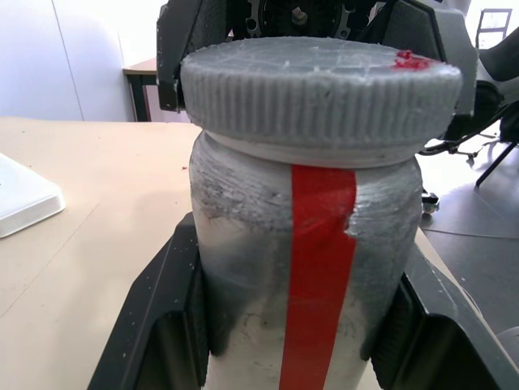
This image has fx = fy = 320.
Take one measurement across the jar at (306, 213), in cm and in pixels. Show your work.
Physical size ≈ 4.3 cm
Edges: (193, 213), (420, 213)
Size in the image = 420 - 193 = 227 px
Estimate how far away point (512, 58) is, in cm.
26.2
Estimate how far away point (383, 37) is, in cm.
9.9
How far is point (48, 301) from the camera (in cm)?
25.7
